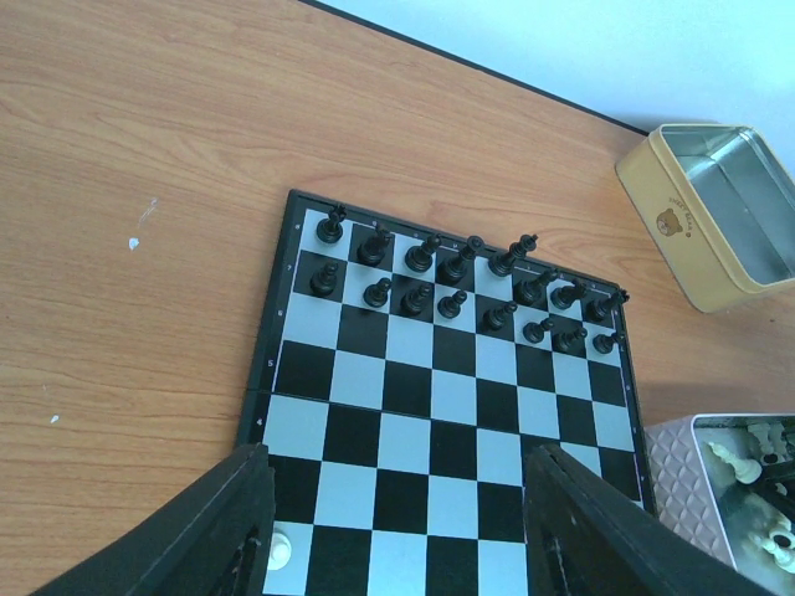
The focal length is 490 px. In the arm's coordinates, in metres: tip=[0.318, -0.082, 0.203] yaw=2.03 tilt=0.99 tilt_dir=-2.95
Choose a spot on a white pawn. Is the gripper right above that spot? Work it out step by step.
White pawn: at (286, 546)
Going straight down, the gripper lands at: (268, 528)
Offset right in the image ≈ 0.009 m
Offset up in the image ≈ -0.008 m
Image right, in the arm's axes = (cos(yaw), sin(yaw)) = (cos(2.03), sin(2.03)) = (-0.443, 0.896)
Image up, in the arm's axes = (-sin(yaw), cos(yaw)) = (-0.896, -0.443)
Move = offset right * image right + offset up * image up = 0.009 * (-0.443, 0.896) + (-0.008) * (-0.896, -0.443) = (0.003, 0.012) m
New position = tip + move = (0.318, -0.082) + (0.003, 0.012) = (0.321, -0.070) m
Length of the move = sqrt(0.003^2 + 0.012^2) = 0.012 m
Lined up (within 0.02 m)? 0.012 < 0.02, so yes
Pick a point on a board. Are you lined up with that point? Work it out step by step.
Board: at (395, 421)
Going straight down, the gripper lands at: (268, 528)
Offset right in the image ≈ 0.066 m
Offset up in the image ≈ 0.060 m
Image right, in the arm's axes = (cos(yaw), sin(yaw)) = (cos(2.03), sin(2.03)) = (-0.443, 0.896)
Image up, in the arm's axes = (-sin(yaw), cos(yaw)) = (-0.896, -0.443)
Move = offset right * image right + offset up * image up = 0.066 * (-0.443, 0.896) + 0.060 * (-0.896, -0.443) = (-0.083, 0.033) m
New position = tip + move = (0.318, -0.082) + (-0.083, 0.033) = (0.235, -0.049) m
Length of the move = sqrt((-0.083)^2 + 0.033^2) = 0.089 m
Lined up (within 0.02 m)? 0.089 >= 0.02, so no
